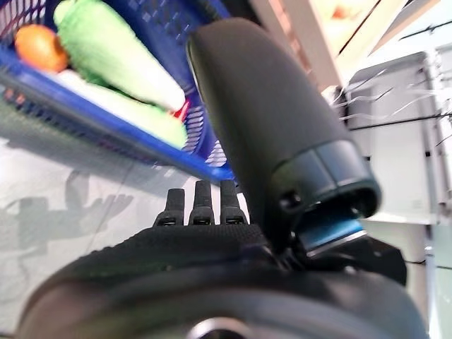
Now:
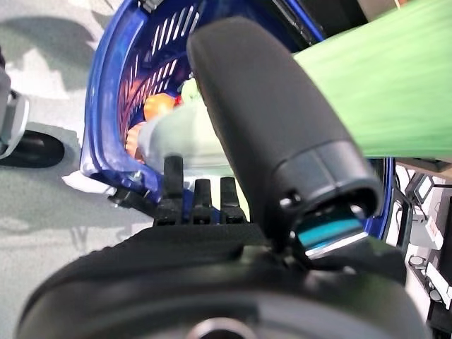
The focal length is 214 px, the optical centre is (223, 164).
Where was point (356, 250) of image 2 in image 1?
on the gripper
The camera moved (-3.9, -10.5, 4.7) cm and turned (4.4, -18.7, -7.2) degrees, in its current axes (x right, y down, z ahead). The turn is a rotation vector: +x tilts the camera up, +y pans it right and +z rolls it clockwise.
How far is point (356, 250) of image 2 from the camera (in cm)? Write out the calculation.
Same point in image 1: it moves with the camera, so can't triangulate
Depth by eye ≈ 5.5 cm
